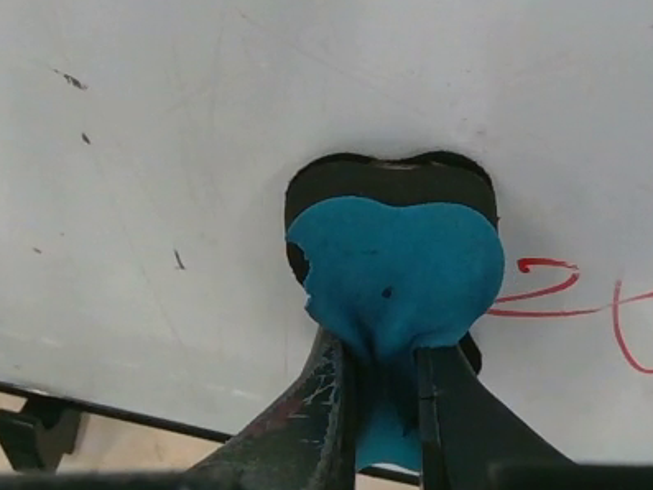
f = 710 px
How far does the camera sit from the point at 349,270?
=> 12.0 cm
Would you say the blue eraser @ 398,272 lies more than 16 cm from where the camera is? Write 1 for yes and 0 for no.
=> 0
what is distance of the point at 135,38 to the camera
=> 12.4 cm
